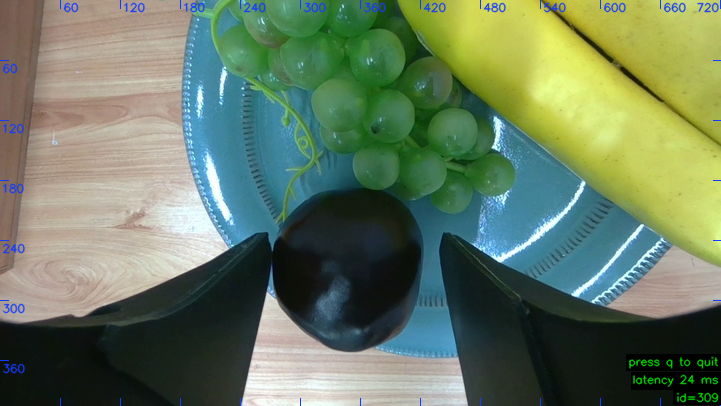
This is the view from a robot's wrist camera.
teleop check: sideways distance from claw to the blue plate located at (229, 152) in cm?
Left by 5.9 cm
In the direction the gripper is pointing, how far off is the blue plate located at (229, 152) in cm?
4.4 cm
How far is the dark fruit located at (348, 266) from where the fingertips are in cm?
2.6 cm
